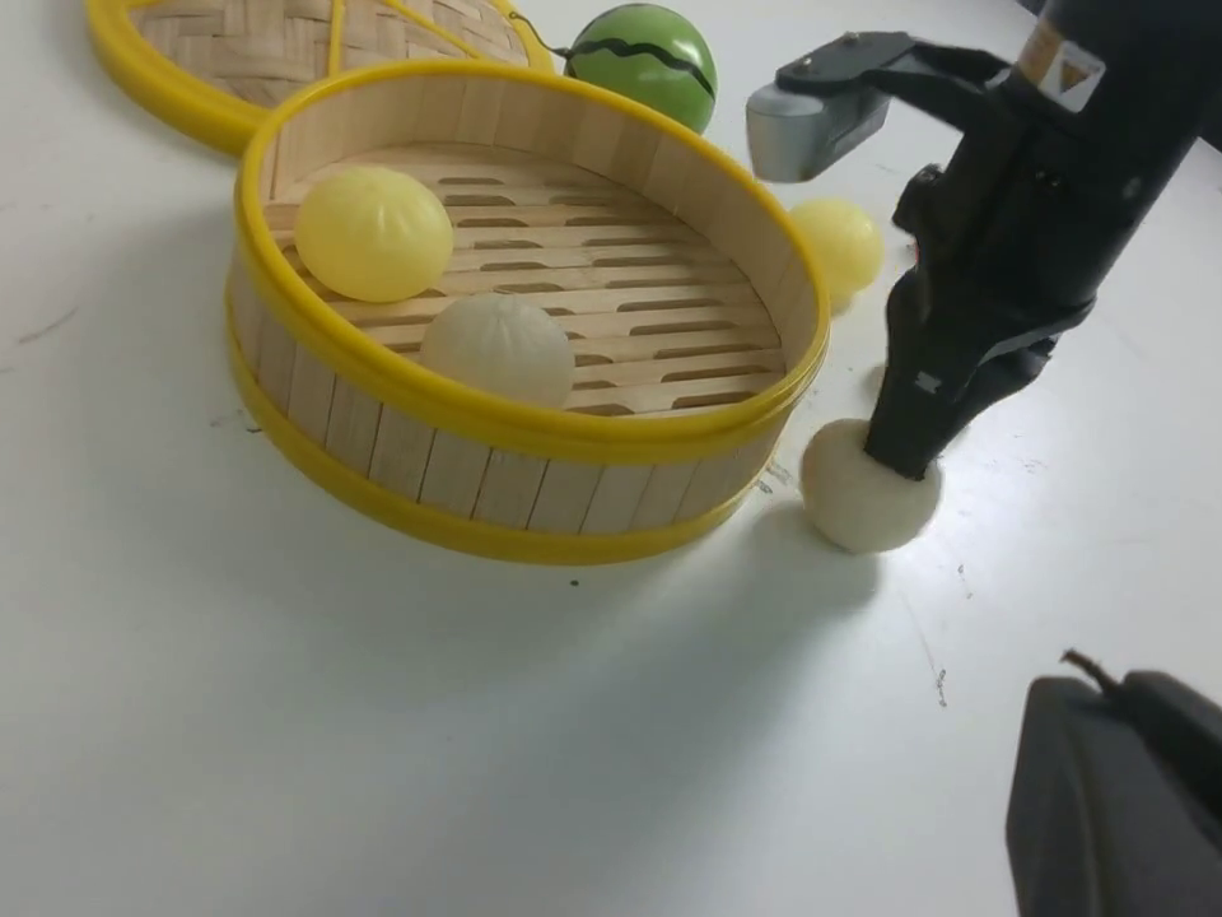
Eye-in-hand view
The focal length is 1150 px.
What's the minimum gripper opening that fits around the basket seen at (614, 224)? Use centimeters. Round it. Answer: 20 centimeters
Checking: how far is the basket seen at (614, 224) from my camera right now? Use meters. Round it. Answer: 0.51 meters
